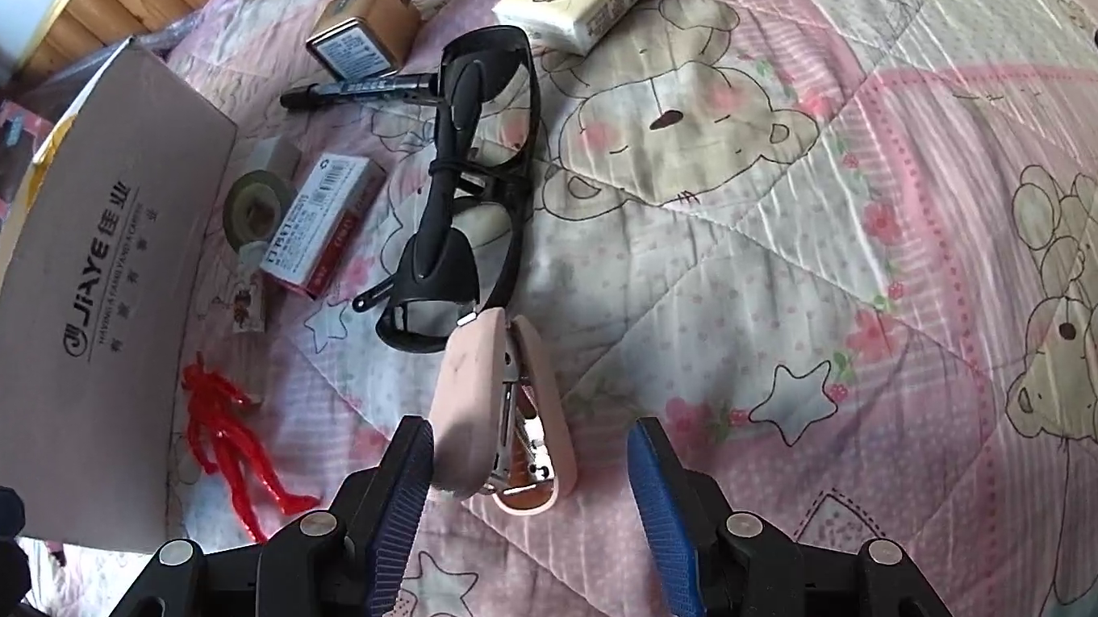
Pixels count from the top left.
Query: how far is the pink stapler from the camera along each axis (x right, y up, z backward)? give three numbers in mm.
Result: -6, -39, -132
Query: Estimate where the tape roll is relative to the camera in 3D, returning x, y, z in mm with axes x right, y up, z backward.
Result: -142, 53, -236
